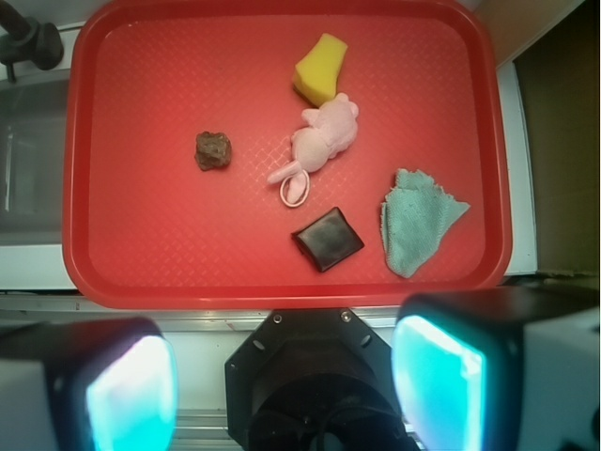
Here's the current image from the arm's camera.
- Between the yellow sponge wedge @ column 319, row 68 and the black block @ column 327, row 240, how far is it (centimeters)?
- 14.8 cm
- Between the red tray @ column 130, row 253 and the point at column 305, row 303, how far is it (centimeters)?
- 16.7 cm
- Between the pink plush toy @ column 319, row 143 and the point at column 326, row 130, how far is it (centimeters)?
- 1.2 cm
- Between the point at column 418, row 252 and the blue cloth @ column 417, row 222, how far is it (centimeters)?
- 2.6 cm
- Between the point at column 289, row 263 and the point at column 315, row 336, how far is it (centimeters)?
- 6.8 cm
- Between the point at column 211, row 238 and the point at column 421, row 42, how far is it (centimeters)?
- 28.1 cm
